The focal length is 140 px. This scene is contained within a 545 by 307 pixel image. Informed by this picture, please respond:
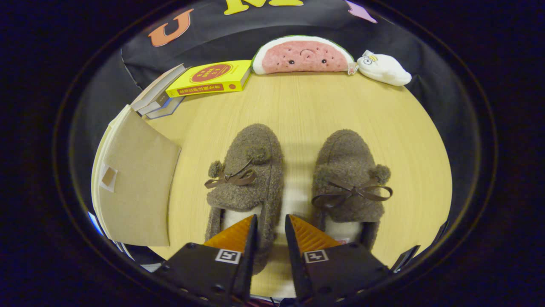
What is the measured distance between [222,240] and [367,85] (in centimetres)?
50.0

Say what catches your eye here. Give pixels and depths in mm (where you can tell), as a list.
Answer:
- yellow book (211, 77): 291 mm
- watermelon-slice plush (302, 56): 262 mm
- black cloth wall (239, 38)
- small white plush toy (385, 68)
- pale wooden table (307, 106): 259 mm

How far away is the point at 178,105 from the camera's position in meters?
0.31

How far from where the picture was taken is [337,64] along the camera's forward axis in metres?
0.28

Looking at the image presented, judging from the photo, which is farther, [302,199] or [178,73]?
[178,73]

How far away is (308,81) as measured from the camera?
1.014 feet

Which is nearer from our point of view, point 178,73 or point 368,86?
point 368,86

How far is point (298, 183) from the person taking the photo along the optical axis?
7.41 inches

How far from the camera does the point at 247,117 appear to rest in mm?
258

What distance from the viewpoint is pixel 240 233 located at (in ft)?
0.32

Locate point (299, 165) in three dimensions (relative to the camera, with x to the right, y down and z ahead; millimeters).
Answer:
(35, 17, 201)

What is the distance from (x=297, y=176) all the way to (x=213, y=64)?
49.9 centimetres

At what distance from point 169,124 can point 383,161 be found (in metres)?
0.50

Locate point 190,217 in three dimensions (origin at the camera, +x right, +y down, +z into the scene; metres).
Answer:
(-0.142, 0.116, 0.169)

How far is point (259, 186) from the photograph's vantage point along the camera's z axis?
13.8 cm

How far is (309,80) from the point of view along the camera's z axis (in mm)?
311

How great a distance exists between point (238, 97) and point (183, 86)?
0.626ft

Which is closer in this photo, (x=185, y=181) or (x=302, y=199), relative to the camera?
(x=302, y=199)
